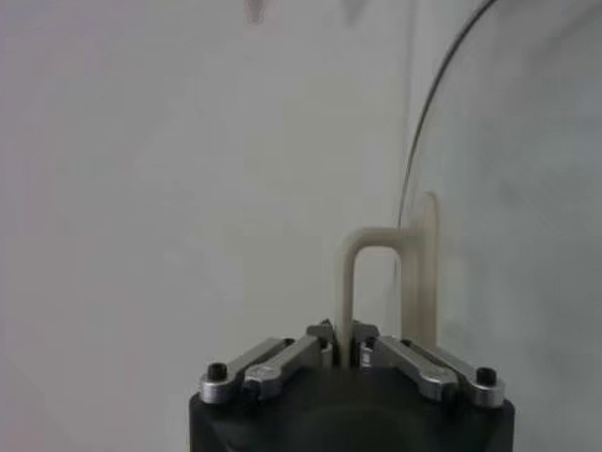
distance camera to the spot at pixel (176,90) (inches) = 21.7
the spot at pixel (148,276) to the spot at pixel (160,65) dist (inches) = 11.1
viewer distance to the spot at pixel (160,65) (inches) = 21.6
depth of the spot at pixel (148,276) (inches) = 22.2
